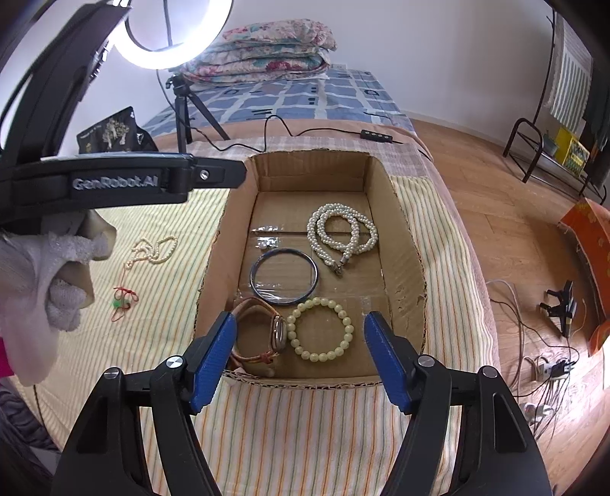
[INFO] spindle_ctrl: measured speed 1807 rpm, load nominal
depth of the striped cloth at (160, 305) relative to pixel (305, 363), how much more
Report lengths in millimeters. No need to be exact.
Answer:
by 39mm
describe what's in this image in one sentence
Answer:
A gripper with blue-padded jaws is over an open cardboard box holding a watch, bead jewelry and a dark bangle, with a bed covered in cloths and a lit ring light behind.
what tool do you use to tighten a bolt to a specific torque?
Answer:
A torque wrench
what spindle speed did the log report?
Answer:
1807 rpm
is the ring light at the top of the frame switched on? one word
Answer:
Yes
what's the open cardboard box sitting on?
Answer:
The cardboard box is sitting on a striped cloth.
